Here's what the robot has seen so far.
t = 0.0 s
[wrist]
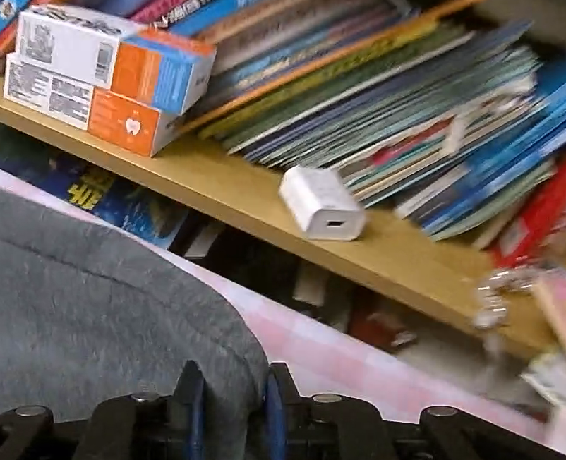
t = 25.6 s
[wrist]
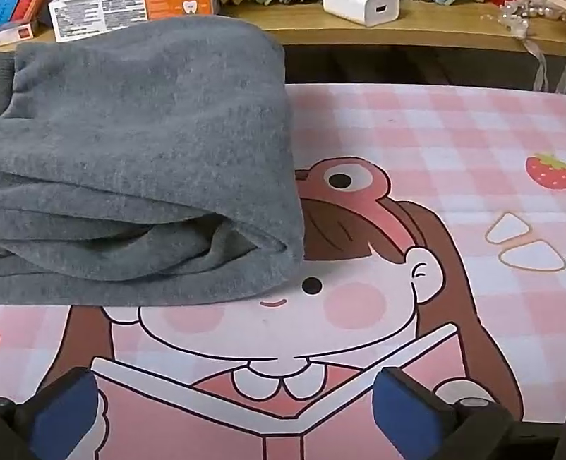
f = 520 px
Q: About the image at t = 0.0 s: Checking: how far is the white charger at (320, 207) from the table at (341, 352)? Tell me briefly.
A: ~9.3 centimetres
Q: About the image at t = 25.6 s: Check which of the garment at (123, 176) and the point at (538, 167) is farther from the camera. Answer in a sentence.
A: I think the point at (538, 167).
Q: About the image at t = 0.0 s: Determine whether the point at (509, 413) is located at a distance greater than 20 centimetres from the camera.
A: Yes
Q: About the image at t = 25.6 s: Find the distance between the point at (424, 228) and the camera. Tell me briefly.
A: About 27.7 centimetres from the camera.
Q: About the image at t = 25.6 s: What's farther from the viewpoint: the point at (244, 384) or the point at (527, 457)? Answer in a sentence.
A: That would be the point at (244, 384).
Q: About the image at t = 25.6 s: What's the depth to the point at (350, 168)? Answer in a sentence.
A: Its depth is about 31.9 centimetres.
